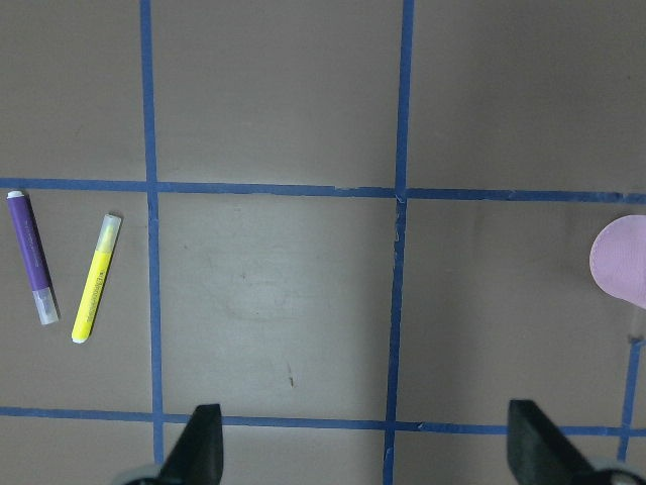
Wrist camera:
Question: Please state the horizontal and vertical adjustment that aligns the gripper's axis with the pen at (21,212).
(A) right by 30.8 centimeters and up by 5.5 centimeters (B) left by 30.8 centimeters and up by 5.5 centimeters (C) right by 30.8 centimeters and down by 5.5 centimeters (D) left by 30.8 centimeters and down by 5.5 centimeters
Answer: B

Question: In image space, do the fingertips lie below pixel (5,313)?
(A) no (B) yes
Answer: B

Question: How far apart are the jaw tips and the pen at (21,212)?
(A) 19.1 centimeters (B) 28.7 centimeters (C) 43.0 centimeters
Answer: C

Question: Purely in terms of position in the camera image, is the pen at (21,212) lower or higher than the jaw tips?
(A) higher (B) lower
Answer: A

